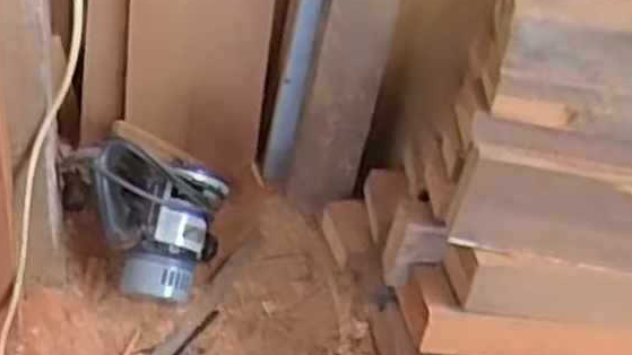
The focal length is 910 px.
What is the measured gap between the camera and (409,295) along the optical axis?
1.32m

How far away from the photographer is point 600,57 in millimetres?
1077

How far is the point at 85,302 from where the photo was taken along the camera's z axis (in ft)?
4.36

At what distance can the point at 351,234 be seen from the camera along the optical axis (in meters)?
1.35

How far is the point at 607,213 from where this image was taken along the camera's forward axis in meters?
1.13

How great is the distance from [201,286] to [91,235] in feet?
0.62

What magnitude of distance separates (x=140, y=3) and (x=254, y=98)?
0.783 feet

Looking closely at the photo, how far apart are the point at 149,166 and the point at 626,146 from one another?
60.5 centimetres

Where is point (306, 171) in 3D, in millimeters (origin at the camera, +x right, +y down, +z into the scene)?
(-18, -9, 1458)

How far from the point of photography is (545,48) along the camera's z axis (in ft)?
3.56

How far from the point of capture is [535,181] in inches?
42.61

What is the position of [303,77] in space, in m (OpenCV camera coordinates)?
(-0.022, -0.149, 1.385)

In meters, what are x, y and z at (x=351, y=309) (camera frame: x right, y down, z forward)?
(0.050, 0.201, 1.403)

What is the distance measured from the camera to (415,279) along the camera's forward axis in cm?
126.6

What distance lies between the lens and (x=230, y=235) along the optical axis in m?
1.48

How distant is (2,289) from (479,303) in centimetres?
64.2

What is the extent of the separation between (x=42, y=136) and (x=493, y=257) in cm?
59.8
